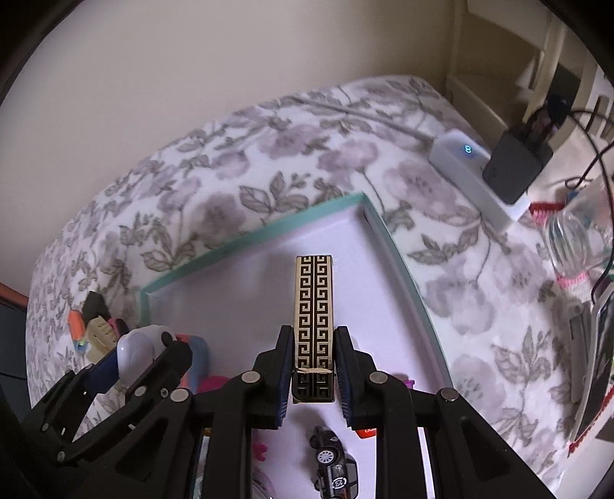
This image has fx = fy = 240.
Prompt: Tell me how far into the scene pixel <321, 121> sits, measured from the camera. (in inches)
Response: Approx. 10.1 inches

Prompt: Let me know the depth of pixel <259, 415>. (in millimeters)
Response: Approx. 65 millimeters

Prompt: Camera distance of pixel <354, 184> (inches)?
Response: Approx. 8.5 inches

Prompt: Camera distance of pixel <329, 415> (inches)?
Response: Approx. 6.0 inches

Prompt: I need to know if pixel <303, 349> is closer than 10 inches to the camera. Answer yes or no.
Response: Yes

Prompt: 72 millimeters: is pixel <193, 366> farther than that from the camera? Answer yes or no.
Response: Yes

